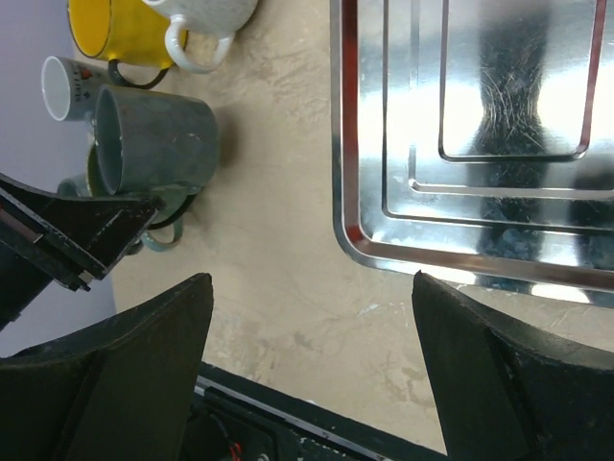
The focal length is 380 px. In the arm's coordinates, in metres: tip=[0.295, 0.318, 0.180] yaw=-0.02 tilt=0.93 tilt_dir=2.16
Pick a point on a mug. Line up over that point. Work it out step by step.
Mug: at (221, 18)
Spot straight below the gripper: (448, 233)
Error right in the image ≈ -0.177 m
Error up in the image ≈ 0.171 m
Image right, in the arm's axes = (cos(yaw), sin(yaw)) = (cos(-0.02), sin(-0.02)) = (1.000, -0.020)
Image up, in the arm's axes = (-sin(yaw), cos(yaw)) = (0.020, 1.000)
Move = error right × image right + error up × image up = -0.177 × (1.000, -0.020) + 0.171 × (0.020, 1.000) = (-0.174, 0.175) m
New position = tip + move = (0.295, 0.318) + (-0.174, 0.175) = (0.121, 0.493) m
Length of the move = √((-0.174)² + 0.175²) = 0.247 m
Lined up before moving (within 0.02 m)? 0.247 ≥ 0.02, so no
